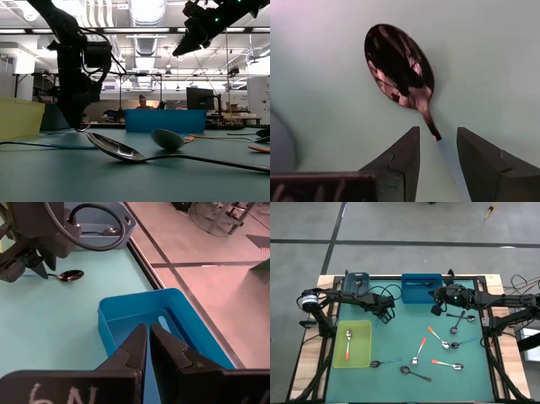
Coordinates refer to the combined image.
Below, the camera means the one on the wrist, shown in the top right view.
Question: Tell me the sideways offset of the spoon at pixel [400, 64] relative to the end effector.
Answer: The off-center distance of the spoon at pixel [400, 64] from the gripper centerline is 0.9 in left.

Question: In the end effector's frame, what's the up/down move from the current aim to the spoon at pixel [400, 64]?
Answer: In the gripper's frame, the spoon at pixel [400, 64] sits relative to its pointing line, up or down, at 1.6 in up.

